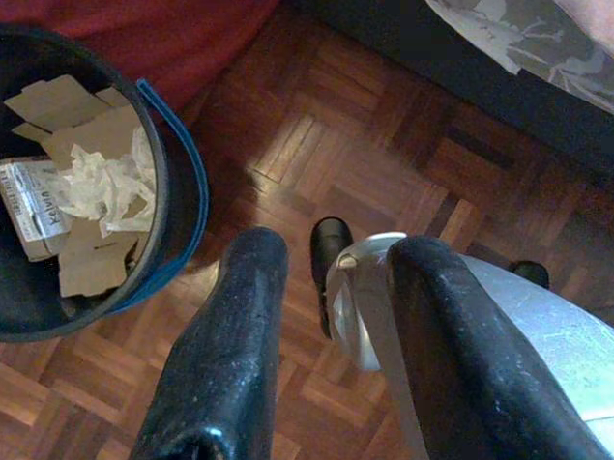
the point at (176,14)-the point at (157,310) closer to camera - the point at (176,14)
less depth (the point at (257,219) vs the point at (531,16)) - the point at (531,16)
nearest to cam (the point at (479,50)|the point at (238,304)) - the point at (238,304)
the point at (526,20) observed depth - 40 cm
